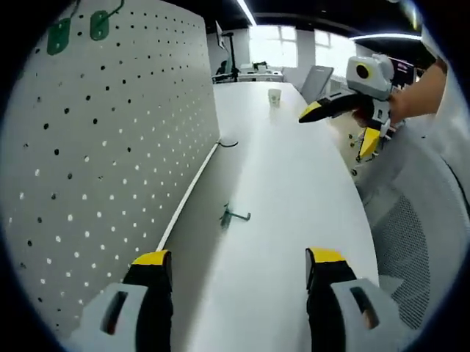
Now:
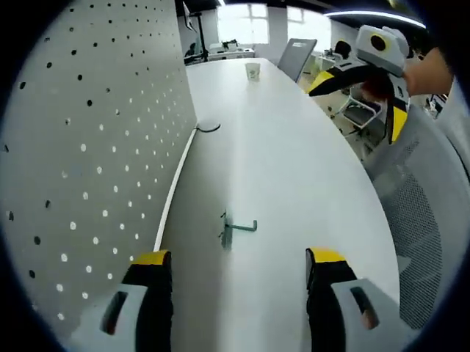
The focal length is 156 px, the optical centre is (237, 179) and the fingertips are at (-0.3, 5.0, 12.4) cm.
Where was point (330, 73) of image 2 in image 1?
[319, 103]
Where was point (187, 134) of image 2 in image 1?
[209, 147]
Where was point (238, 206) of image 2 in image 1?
[240, 199]
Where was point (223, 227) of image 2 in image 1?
[223, 213]
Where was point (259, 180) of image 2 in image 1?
[260, 185]
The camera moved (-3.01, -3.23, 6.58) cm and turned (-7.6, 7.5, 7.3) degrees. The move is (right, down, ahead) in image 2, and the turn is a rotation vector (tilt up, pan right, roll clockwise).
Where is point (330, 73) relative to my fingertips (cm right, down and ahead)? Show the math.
In image 1: (319, 103)
Lens distortion: too large to triangulate
Depth by eye: about 14.3 cm
Right of the camera: about 12.5 cm
Down from the camera: about -14.1 cm
From the fingertips = (right, down, depth) - fingertips = (12.5, -14.1, 14.3) - (-0.3, 5.0, 12.4) = (12.8, -19.1, 1.9) cm
If I closed now, would that point be between the fingertips? no
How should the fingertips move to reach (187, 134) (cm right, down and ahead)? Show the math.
In image 1: (209, 147)
Lens distortion: small
Corrected for the turn = (209, 147) rotated by (7.6, -7.5, -7.3) degrees = (180, 129)
Disparity in x = 180 - 187 = -7 px, too small to triangulate
Depth by eye: about 29.5 cm
Right of the camera: about -10.1 cm
Down from the camera: about -9.1 cm
From the fingertips = (right, down, depth) - fingertips = (-10.1, -9.1, 29.5) - (-0.3, 5.0, 12.4) = (-9.8, -14.1, 17.1) cm
If I closed now, would that point be between the fingertips? no
